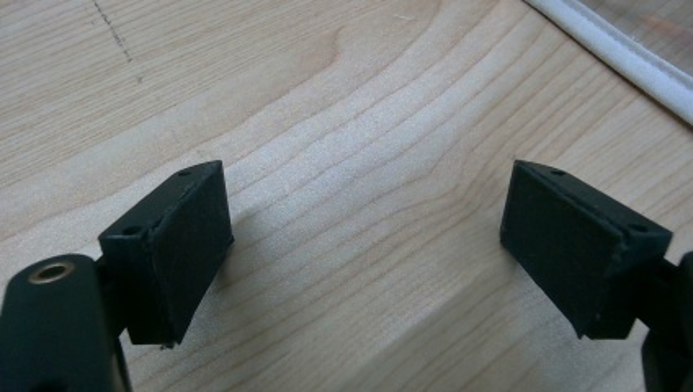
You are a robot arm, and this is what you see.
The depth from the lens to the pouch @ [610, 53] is 5.0 inches.
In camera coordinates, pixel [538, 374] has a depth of 3.5 inches.
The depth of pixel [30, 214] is 4.1 inches.
